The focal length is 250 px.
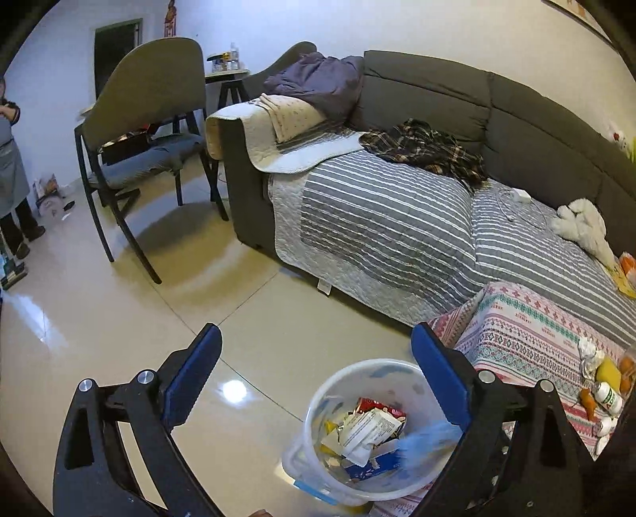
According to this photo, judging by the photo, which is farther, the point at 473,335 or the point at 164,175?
the point at 164,175

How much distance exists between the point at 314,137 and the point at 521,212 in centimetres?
69.0

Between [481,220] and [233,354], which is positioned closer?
[481,220]

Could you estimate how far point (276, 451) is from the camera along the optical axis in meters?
0.435

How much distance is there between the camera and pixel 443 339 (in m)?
0.470

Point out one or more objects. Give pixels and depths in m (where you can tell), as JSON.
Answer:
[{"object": "small white bottle", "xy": [607, 395]}, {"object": "chair", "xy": [151, 119], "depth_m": 0.507}, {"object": "crumpled tissue", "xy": [590, 352]}, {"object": "striped quilt", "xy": [398, 222], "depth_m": 0.491}, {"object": "clear plastic trash bin", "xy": [318, 405]}, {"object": "person", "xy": [12, 175]}]

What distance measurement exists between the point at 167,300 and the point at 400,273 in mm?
744

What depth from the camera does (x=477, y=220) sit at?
498 mm

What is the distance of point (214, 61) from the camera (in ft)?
4.225

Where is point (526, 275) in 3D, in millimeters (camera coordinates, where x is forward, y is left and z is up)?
(364, -426, -32)

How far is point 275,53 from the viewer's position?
3.694ft

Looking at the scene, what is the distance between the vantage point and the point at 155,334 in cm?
62.6

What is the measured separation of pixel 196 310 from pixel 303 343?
36.2 centimetres

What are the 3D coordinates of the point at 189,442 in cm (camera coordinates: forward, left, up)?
(41.8, 32.0, -45.2)

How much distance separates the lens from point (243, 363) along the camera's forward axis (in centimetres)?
59.4

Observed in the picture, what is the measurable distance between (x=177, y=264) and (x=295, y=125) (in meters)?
0.677

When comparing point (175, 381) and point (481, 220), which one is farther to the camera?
point (481, 220)

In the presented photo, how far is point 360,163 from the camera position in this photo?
594 millimetres
